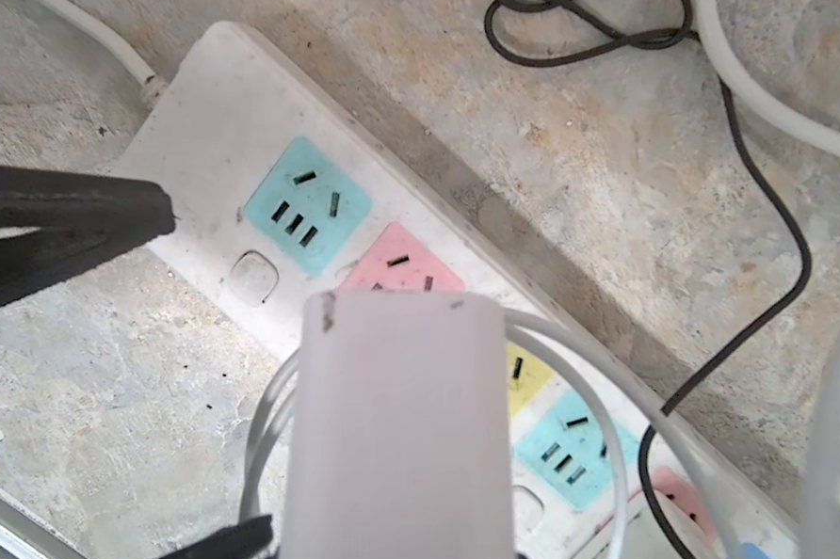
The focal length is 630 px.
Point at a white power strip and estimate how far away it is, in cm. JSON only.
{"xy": [212, 92], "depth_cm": 21.4}
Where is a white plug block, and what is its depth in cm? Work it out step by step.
Location: (398, 485)
Endpoints: (279, 519), (512, 519)
Apparent span = 512 − 279 = 233 px
True span ≈ 2.7 cm
Depth = focal length × true span / apparent span = 630 × 2.7 / 233 = 7.3 cm
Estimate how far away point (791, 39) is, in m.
0.224
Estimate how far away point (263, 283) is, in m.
0.224
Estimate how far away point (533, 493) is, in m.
0.233
